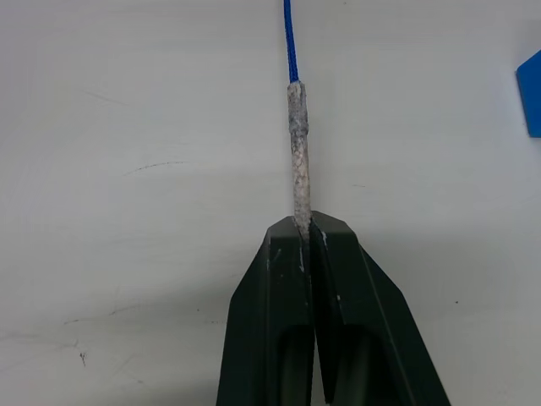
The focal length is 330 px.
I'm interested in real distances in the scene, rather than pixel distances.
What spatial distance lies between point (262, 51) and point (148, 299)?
8.9cm

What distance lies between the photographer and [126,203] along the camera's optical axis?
10.0 cm

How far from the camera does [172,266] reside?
97 mm

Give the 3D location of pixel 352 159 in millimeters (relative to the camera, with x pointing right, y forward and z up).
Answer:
(27, 109, 13)

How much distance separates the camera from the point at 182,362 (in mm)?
91

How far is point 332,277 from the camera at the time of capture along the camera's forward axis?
0.219ft

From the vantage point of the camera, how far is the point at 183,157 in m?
0.105

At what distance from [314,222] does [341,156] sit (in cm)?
3.1

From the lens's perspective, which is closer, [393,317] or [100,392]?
[393,317]

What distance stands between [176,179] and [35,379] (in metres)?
0.065

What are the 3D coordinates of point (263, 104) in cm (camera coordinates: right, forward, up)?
(-0.2, 11.1, 3.2)

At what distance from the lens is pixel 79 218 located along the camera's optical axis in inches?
3.84

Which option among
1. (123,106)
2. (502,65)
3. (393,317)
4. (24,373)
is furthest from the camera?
(502,65)

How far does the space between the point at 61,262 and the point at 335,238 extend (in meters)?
0.078

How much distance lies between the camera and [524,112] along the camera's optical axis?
126 mm

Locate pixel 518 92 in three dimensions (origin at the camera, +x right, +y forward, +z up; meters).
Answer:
(0.098, 0.128, 0.042)

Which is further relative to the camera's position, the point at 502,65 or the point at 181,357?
the point at 502,65

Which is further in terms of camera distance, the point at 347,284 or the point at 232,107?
the point at 232,107

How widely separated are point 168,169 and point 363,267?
6.6 cm

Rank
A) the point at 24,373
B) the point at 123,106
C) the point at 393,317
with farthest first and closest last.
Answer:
the point at 123,106 > the point at 24,373 > the point at 393,317

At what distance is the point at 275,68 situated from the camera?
0.373 ft

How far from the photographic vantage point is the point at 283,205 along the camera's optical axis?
0.103 meters

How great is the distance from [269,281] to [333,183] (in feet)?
0.165
